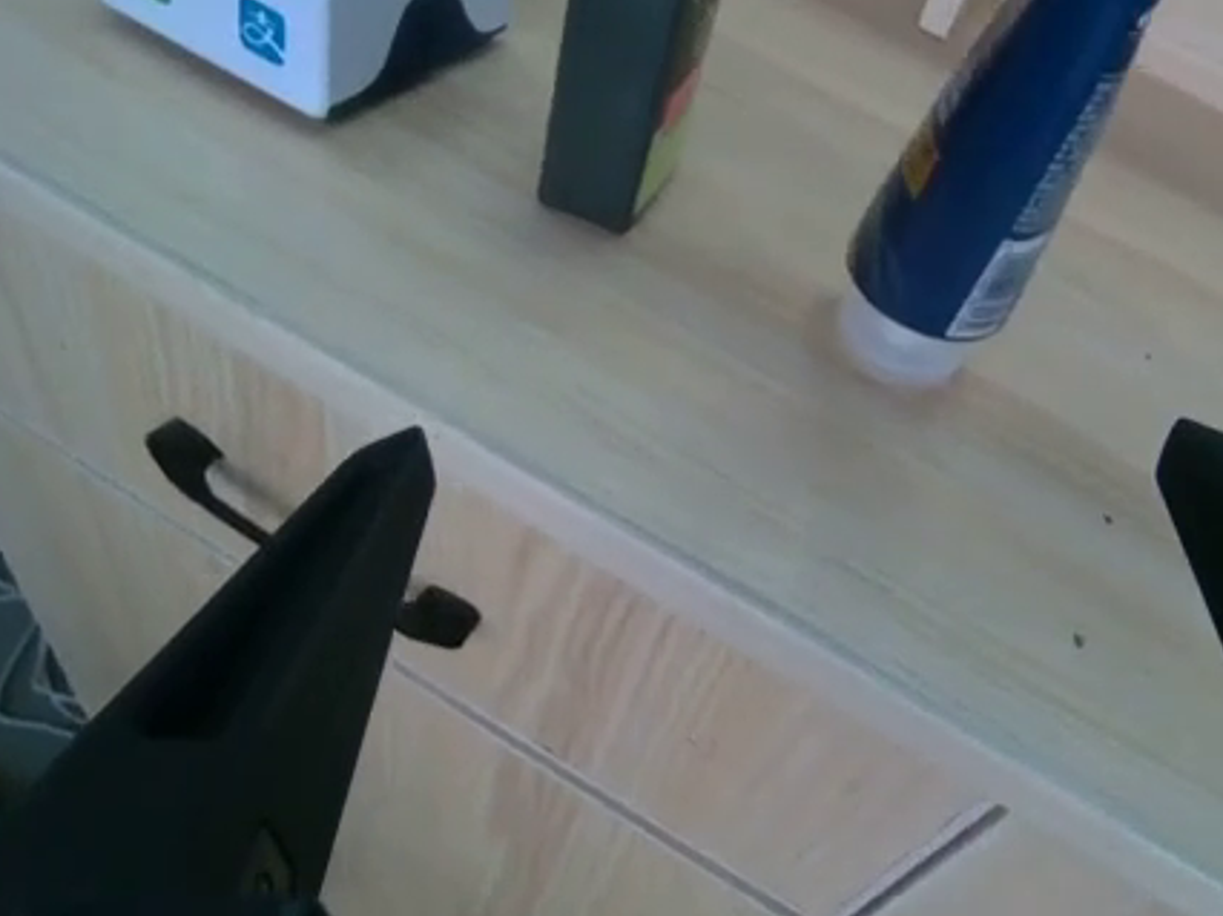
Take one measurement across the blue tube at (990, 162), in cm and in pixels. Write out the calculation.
Real size ≈ 4.4 cm
Edges: (920, 127), (1066, 200)
Size in pixels = √((1066 − 920)² + (200 − 127)²) = 163 px
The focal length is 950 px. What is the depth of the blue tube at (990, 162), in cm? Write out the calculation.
Distance = focal length × real size ÷ size in pixels = 950 × 4.4 ÷ 163 = 25.6 cm
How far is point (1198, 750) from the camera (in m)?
0.266
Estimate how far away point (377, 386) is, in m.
0.269
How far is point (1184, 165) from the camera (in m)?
0.488
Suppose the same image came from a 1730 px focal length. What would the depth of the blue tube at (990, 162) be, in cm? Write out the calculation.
Distance = focal length × real size ÷ size in pixels = 1730 × 4.4 ÷ 163 = 46.7 cm
